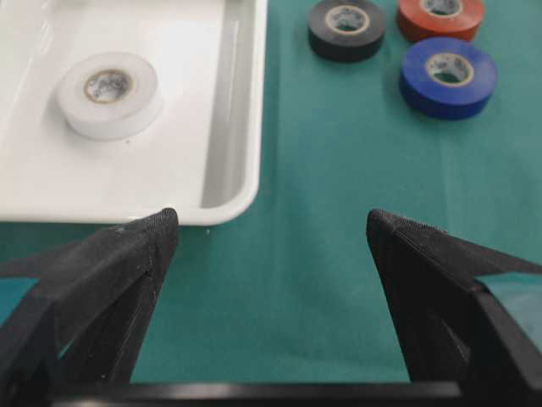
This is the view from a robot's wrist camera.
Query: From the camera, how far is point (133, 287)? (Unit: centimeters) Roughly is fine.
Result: 14 centimeters, roughly.
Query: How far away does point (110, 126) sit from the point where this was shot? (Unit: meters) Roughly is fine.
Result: Approximately 0.40 meters.
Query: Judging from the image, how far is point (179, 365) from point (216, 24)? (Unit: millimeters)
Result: Close to 304 millimeters.
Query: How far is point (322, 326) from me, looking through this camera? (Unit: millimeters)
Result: The depth is 334 millimeters.
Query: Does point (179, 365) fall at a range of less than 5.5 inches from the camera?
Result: No
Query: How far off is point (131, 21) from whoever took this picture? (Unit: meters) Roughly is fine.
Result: About 0.49 meters from the camera.
